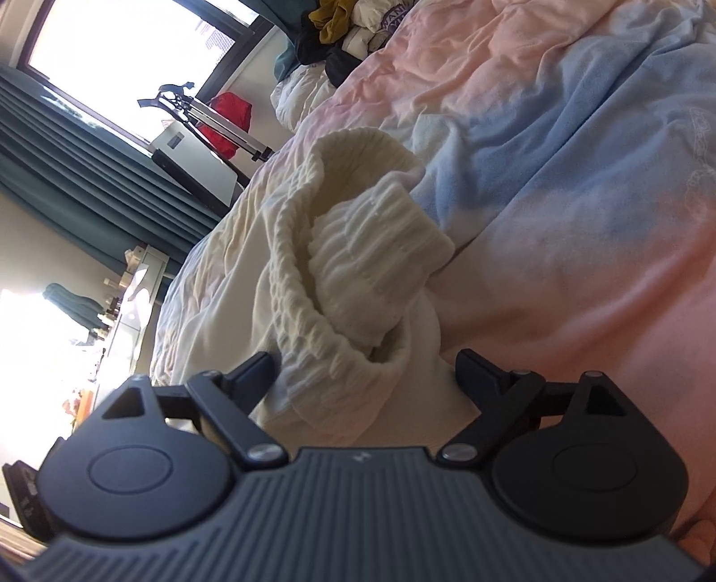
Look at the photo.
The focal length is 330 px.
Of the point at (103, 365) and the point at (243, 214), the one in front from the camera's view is the point at (243, 214).
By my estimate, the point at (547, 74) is 8.7 in from the camera.
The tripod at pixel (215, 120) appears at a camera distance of 46.6 in.
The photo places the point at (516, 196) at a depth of 7.8 in.
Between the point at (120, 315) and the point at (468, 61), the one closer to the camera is the point at (468, 61).
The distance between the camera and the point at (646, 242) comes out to 4.8 in.
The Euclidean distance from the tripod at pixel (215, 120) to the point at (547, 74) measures 52.5 in.
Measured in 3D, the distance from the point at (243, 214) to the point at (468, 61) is 17.4 in.
